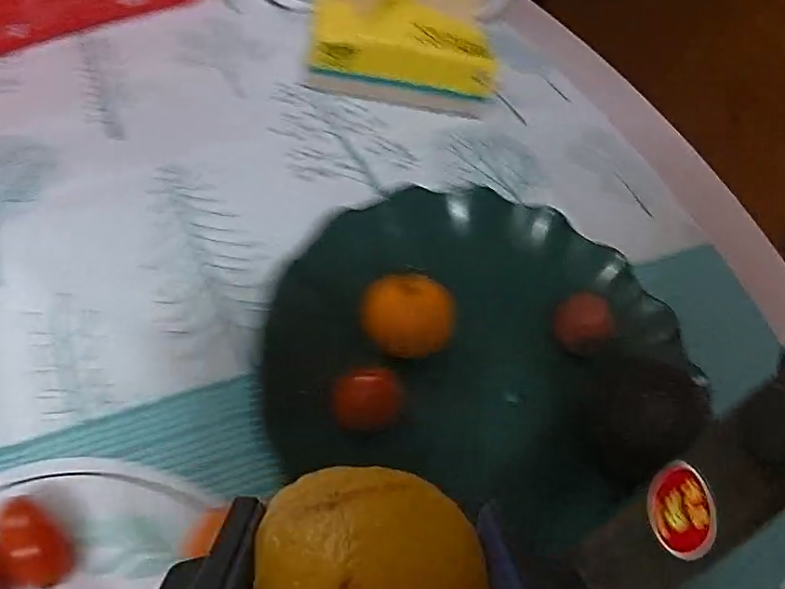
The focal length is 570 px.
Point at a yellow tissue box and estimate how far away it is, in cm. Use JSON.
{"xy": [403, 48], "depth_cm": 34.0}
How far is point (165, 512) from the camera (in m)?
0.214
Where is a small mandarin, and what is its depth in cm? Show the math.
Position in the image: (407, 313)
Endpoints: (359, 319), (454, 313)
Span in pixels = sqrt((454 - 359)^2 + (319 - 313)^2) = 95 px
Physical span ≈ 4.3 cm
Distance = focal length * physical span / span in pixels = 570 * 4.3 / 95 = 25.8 cm
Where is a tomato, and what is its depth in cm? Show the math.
Position in the image: (364, 396)
Endpoints: (330, 399), (403, 399)
Span in pixels = 403 - 330 = 73 px
Physical span ≈ 2.9 cm
Distance = focal length * physical span / span in pixels = 570 * 2.9 / 73 = 22.6 cm
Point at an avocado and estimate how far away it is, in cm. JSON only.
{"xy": [653, 405], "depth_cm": 22.8}
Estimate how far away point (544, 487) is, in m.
0.250
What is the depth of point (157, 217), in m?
0.284
